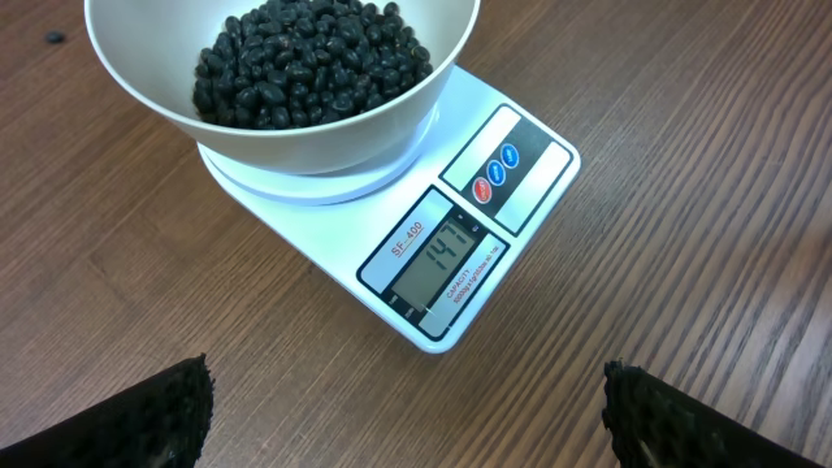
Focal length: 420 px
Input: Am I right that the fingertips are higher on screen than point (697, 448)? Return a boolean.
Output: True.
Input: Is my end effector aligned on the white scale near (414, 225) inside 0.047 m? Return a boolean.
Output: True
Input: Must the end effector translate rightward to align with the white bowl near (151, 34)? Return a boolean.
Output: False
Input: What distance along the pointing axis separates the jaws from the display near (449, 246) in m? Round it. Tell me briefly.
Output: Estimated 0.13 m.
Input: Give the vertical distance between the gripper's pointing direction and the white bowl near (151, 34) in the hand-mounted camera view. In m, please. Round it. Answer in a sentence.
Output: Move 0.07 m up.
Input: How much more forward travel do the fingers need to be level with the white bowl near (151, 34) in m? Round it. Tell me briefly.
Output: The white bowl near (151, 34): 0.16 m.
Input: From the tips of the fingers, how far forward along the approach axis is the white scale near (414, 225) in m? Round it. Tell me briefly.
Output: About 0.14 m, forward only.
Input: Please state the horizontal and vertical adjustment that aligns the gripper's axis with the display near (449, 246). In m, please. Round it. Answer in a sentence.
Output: Move the gripper 0.02 m right and 0.03 m down.
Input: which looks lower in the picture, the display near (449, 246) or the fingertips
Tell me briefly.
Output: The fingertips are lower in the picture.
